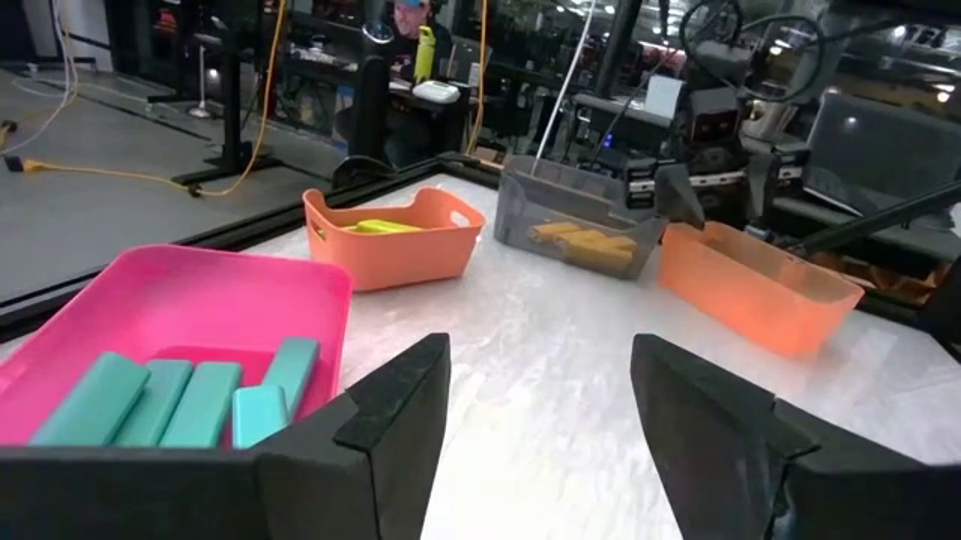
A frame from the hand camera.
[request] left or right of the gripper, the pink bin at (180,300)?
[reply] left
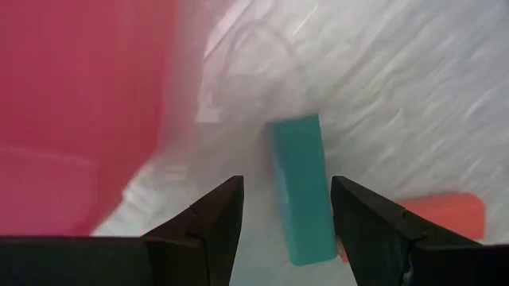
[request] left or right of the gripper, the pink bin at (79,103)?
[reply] left
